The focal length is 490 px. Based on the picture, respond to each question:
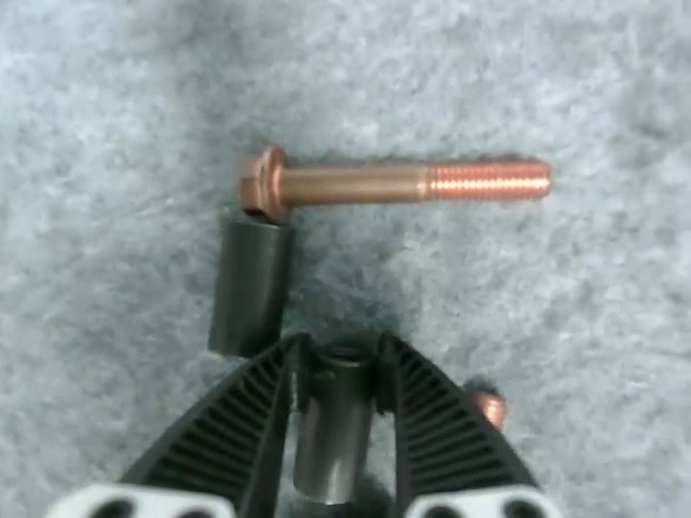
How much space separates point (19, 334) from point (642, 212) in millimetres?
185

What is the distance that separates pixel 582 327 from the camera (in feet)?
0.39

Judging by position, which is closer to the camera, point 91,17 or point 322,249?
point 322,249

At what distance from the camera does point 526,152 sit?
12.2cm

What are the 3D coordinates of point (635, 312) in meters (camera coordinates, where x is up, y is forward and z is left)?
(-0.012, 0.115, -0.065)

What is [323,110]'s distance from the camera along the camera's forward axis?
0.14 m

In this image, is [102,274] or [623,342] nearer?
[623,342]

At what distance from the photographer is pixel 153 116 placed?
14.9cm

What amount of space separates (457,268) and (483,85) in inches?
1.85

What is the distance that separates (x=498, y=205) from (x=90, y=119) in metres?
0.13

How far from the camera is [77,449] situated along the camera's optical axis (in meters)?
0.15

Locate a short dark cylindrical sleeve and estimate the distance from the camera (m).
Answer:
[337,433], 0.113 m

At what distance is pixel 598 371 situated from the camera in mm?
116

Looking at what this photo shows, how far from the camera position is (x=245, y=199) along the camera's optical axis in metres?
0.13

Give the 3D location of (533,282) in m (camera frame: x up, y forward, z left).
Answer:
(-0.006, 0.120, -0.043)

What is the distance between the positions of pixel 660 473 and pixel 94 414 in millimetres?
155

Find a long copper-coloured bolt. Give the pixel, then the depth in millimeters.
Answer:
(394, 183), 122 millimeters

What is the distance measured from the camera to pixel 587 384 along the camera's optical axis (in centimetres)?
11.7
